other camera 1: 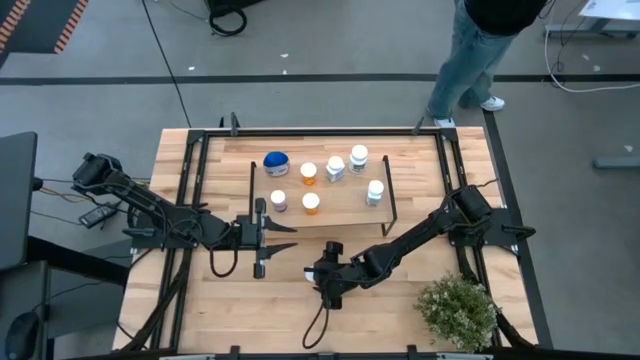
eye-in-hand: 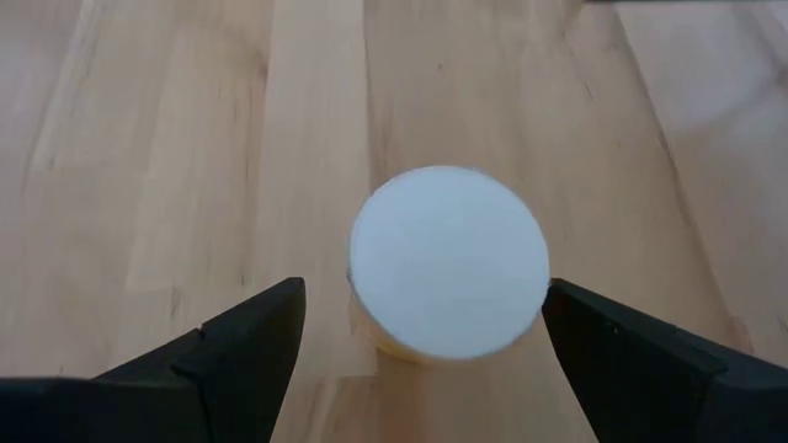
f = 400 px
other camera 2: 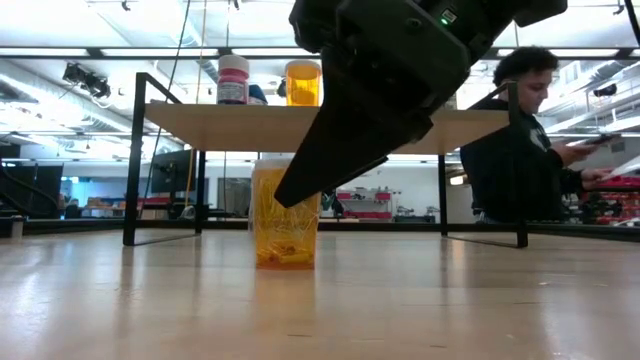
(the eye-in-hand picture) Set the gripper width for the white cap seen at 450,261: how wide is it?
4.3 centimetres

